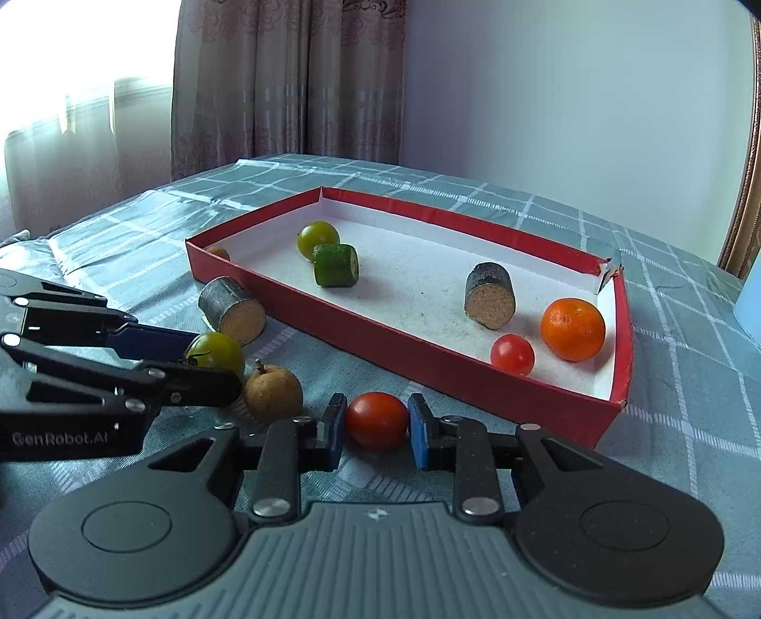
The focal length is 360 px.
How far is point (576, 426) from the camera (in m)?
0.150
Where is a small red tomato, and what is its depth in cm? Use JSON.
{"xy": [511, 355], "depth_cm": 18.6}
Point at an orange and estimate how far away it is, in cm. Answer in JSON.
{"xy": [571, 327], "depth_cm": 19.8}
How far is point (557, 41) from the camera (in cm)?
74.4
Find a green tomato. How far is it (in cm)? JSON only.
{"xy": [318, 233], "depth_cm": 28.3}
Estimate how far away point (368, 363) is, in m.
0.206
